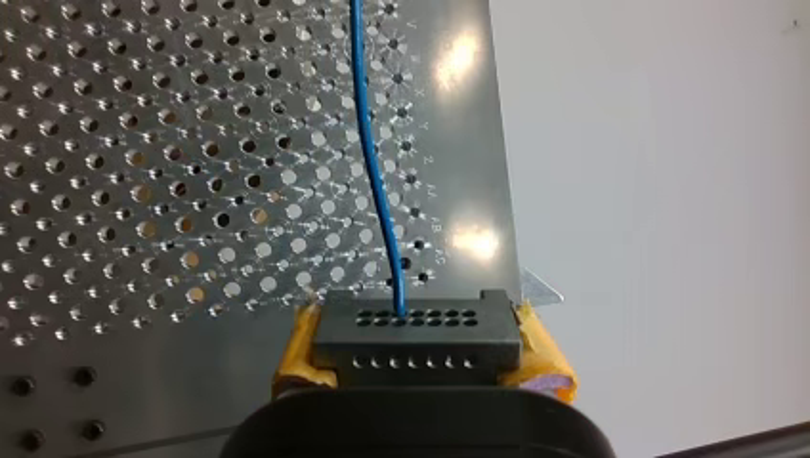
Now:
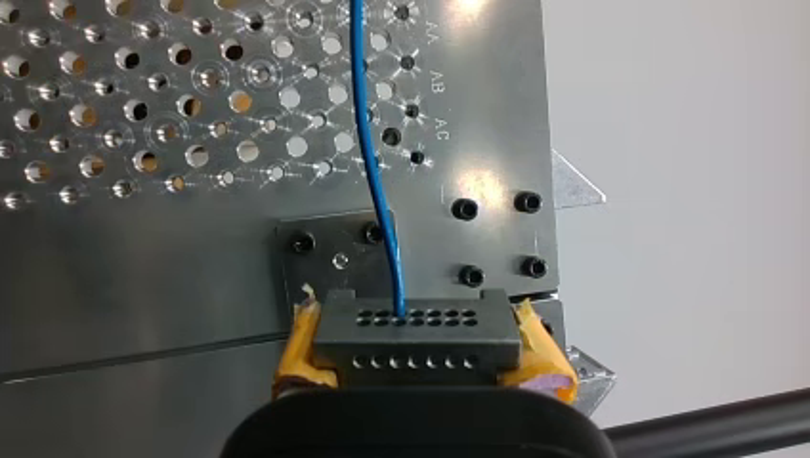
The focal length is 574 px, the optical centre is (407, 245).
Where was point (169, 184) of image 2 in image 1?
[211, 311]
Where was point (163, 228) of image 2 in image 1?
[207, 344]
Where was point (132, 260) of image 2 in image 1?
[183, 370]
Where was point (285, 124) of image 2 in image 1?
[299, 262]
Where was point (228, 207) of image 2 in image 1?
[256, 326]
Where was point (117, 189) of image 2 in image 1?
[173, 317]
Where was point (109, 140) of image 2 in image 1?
[168, 281]
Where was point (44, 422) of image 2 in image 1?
out of view
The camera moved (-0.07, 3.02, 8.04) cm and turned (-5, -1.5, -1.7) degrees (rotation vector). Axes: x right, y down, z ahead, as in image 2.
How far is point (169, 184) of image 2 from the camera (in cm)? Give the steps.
Same point in image 1: (211, 311)
Lens distortion: small
Without the rotation = (211, 311) rotated by (5, 1.5, 1.7) degrees = (228, 255)
Shift in y = 255 - 184 = 71 px
Pixels from centre = 255 - 245 = 10 px
Depth = (focal length × move down - pixels from centre × move ahead) / shift = (574 × 3.02 - 10 × 8.04) / 71 = (1733.48 - 80.4) / 71 = 1653.08 / 71 = 23.3 cm
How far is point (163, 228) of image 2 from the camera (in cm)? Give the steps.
Same point in image 1: (207, 344)
Lens distortion: small
Without the rotation = (207, 344) rotated by (5, 1.5, 1.7) degrees = (224, 287)
Shift in x = 224 - 163 = 61 px
Pixels from centre = 224 - 407 = -183 px
Depth = (focal length × move right - pixels from centre × move ahead) / shift = (574 × (-0.07) - (-183) × 8.04) / 61 = (-40.18 - (-1471.32)) / 61 = 1431.14 / 61 = 23.5 cm
